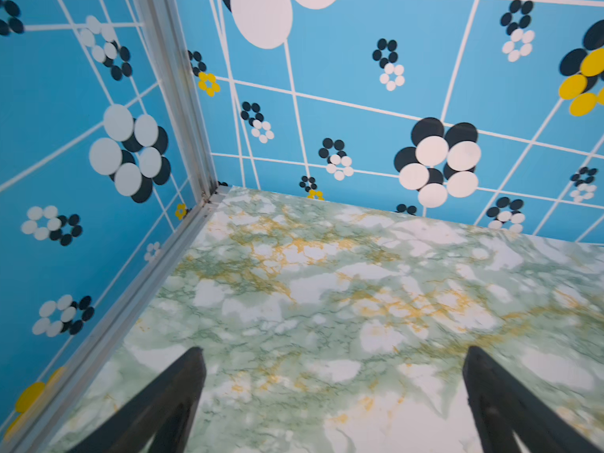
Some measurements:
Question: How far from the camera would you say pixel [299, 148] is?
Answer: I'd estimate 49.5 centimetres.

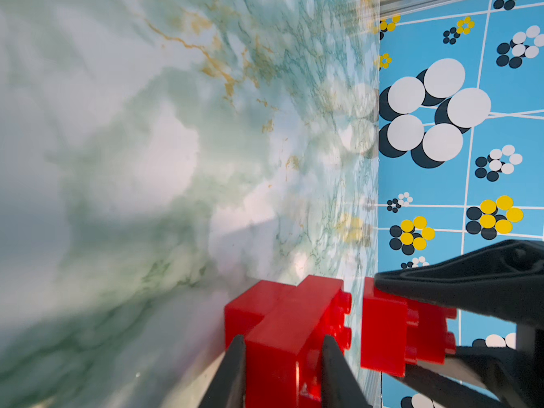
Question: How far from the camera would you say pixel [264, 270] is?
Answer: I'd estimate 14.4 centimetres.

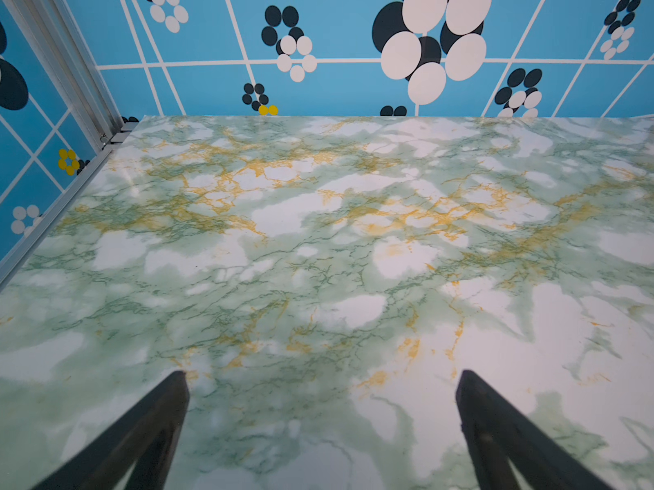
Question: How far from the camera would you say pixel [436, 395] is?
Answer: I'd estimate 17.7 centimetres.

